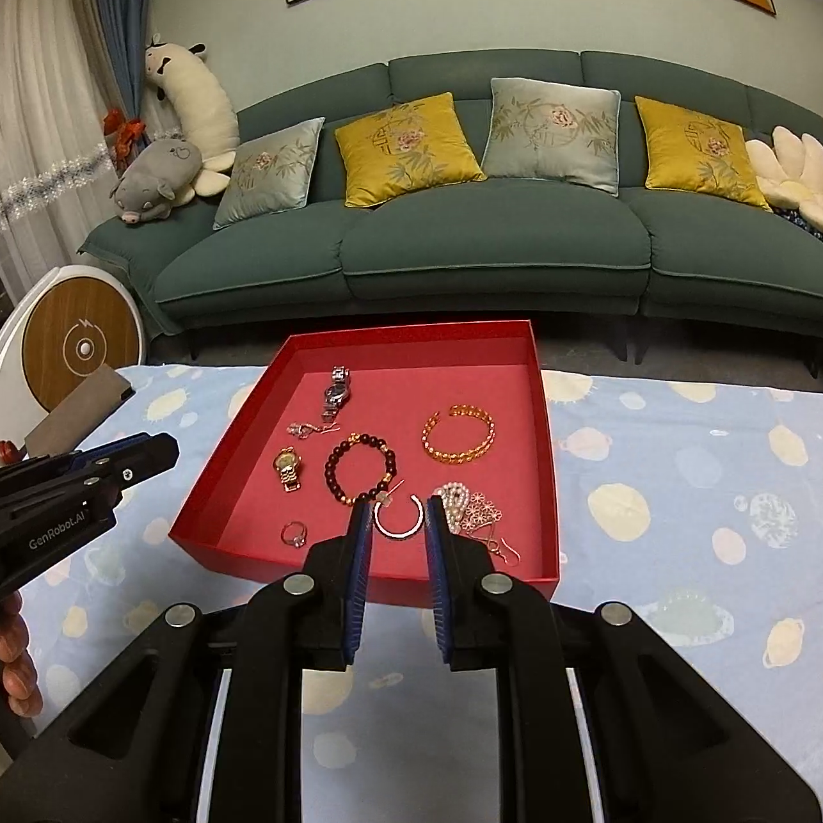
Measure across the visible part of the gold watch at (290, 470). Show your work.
Physical span ≈ 3.3 cm
Opposite edges: (281, 450), (299, 487)
Span in pixels = √((299 − 281)² + (487 − 450)²) = 41 px
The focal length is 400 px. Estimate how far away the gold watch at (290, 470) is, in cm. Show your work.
Distance = focal length × physical span / span in pixels = 400 × 3.3 / 41 = 32.2 cm
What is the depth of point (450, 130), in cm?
99.4
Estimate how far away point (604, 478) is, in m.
0.251
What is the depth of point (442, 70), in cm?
100.5
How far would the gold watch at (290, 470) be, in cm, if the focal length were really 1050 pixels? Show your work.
Distance = focal length × physical span / span in pixels = 1050 × 3.3 / 41 = 84.5 cm
